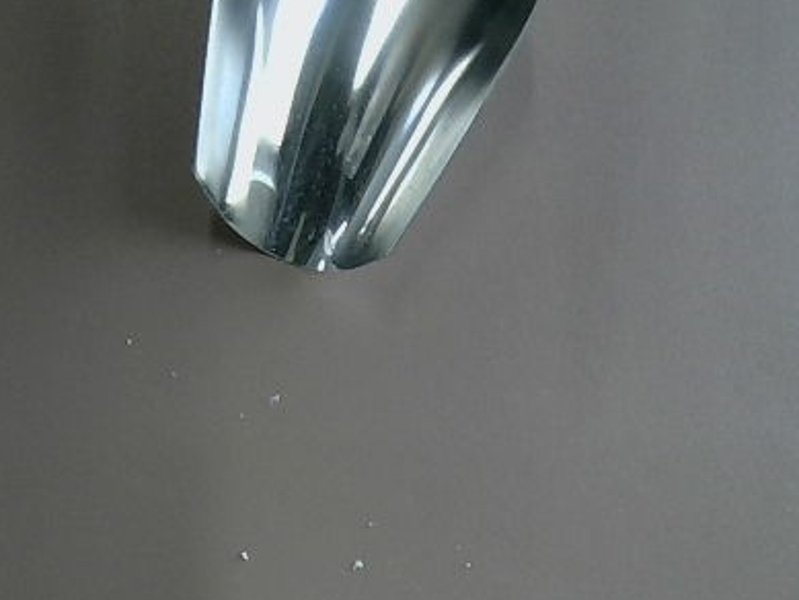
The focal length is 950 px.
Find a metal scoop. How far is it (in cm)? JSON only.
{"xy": [358, 50], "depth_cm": 29.6}
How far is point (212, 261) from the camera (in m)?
0.32
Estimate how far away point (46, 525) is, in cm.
32.5
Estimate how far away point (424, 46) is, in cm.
29.4
